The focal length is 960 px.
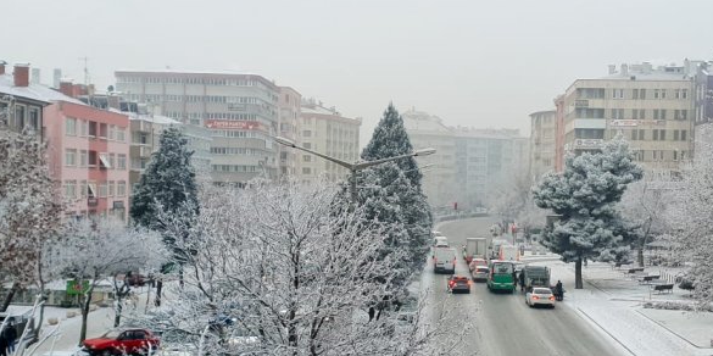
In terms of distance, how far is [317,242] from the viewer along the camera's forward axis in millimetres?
15716

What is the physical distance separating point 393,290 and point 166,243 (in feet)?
105

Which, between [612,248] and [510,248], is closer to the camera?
[612,248]

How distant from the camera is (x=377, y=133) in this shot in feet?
163

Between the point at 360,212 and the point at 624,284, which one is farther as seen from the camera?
the point at 624,284

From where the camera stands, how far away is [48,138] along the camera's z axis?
5321cm

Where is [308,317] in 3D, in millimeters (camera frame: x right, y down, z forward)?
(-689, 2069, 14199)

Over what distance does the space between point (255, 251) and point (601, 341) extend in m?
22.4

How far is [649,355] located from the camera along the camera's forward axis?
105 feet

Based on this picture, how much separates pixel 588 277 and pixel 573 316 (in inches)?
675

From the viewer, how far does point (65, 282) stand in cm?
4626

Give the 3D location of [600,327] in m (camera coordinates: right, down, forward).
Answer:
(9.88, 6.04, 38.04)

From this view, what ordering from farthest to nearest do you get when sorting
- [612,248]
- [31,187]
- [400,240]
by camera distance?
1. [612,248]
2. [400,240]
3. [31,187]

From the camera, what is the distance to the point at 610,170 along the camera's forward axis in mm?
52809

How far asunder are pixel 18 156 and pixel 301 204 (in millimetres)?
12874

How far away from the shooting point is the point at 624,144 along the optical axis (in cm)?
5525

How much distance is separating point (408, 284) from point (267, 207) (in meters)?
27.3

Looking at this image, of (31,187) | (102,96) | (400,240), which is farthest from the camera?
(102,96)

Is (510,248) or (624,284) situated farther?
(510,248)

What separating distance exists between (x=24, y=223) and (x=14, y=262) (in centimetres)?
118

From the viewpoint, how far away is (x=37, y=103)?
5285 cm

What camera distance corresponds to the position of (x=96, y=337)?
34981 millimetres

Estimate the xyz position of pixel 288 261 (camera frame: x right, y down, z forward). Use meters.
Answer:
(-1.05, 1.31, 15.09)
